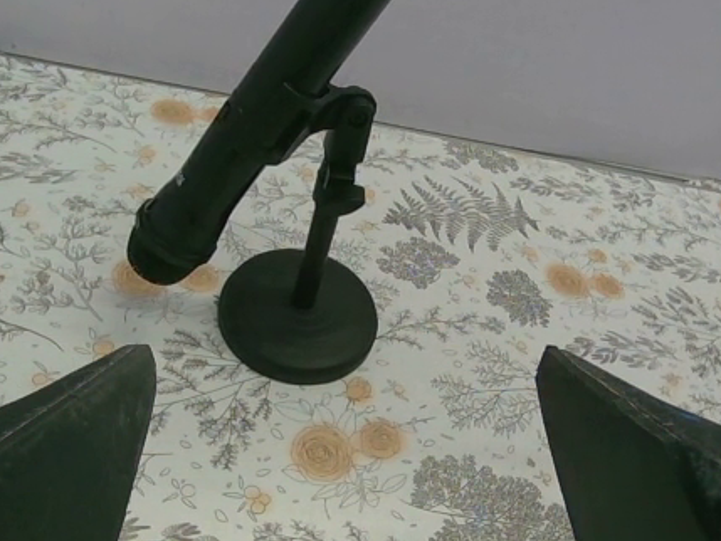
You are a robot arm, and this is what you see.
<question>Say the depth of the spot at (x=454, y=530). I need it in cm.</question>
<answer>39.9 cm.</answer>
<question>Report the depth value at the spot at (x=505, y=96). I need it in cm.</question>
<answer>68.9 cm.</answer>
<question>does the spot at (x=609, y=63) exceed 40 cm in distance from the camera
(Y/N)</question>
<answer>Y.</answer>
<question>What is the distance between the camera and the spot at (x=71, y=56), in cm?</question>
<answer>63.3 cm.</answer>
